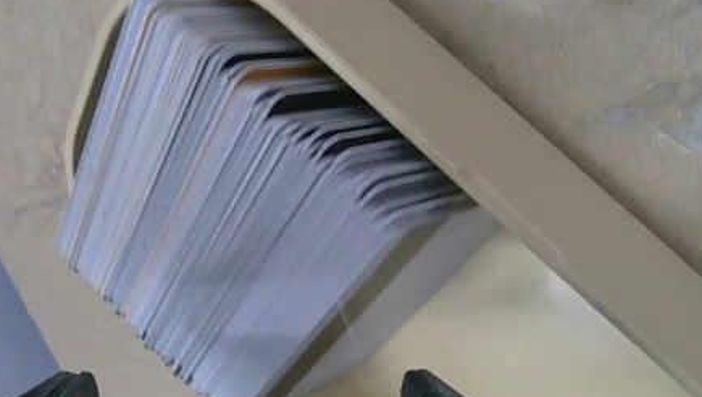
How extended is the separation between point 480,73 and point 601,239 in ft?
0.160

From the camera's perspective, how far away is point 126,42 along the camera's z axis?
0.460 feet

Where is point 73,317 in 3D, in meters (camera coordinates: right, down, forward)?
(-0.124, 0.053, 0.295)

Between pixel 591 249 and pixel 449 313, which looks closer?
pixel 591 249

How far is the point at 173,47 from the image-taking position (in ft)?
0.440

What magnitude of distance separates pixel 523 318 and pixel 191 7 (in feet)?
0.375

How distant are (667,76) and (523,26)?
0.031 metres

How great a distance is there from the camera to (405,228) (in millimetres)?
130

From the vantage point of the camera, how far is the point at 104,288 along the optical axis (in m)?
0.176

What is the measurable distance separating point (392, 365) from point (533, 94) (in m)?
0.096

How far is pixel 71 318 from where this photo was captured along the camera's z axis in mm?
297

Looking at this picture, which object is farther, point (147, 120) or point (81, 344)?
point (81, 344)

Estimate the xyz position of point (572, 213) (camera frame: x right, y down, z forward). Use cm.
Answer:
(4.2, 0.3, 14.0)

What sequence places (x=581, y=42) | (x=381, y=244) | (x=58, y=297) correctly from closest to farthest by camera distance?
(x=381, y=244), (x=581, y=42), (x=58, y=297)

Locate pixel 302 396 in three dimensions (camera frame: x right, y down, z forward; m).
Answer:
(-0.014, 0.057, 0.195)

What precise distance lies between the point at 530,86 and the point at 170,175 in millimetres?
82

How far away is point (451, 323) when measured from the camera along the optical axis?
198 mm

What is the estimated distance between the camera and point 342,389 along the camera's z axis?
21.1 centimetres

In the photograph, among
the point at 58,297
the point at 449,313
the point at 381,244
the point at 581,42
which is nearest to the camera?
the point at 381,244

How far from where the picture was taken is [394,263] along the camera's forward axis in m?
0.143

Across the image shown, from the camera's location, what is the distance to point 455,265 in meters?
0.180

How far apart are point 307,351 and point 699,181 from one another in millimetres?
92
